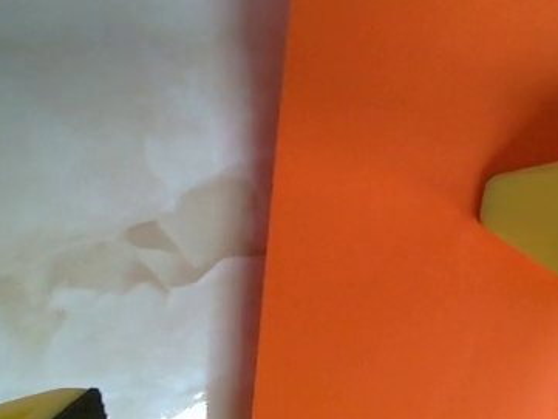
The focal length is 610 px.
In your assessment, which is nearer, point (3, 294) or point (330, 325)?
point (3, 294)

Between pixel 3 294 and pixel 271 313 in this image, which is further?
pixel 271 313

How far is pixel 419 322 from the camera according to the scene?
0.166 metres

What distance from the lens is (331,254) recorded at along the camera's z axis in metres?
0.164

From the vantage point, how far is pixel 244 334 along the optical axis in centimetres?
18.4

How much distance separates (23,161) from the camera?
145mm

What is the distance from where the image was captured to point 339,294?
165 mm

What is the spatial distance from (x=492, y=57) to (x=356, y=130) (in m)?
0.042

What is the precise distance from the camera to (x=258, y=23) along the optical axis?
178 millimetres

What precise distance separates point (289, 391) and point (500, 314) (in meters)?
0.063

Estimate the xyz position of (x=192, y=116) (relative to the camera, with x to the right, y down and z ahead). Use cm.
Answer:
(-2.3, -2.5, 16.8)

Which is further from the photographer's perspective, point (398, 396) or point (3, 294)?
point (398, 396)

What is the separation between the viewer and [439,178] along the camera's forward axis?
0.162m

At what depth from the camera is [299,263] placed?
0.538 ft

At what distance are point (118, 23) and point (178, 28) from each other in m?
0.016

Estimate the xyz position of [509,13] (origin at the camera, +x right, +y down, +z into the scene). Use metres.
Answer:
(0.062, -0.053, 0.157)

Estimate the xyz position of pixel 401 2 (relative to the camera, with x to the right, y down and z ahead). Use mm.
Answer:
(32, -54, 155)

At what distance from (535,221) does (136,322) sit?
10.7 cm

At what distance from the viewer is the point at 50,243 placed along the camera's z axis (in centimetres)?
15.0

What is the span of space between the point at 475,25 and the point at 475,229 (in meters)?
0.055

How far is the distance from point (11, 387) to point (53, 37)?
8.1 cm
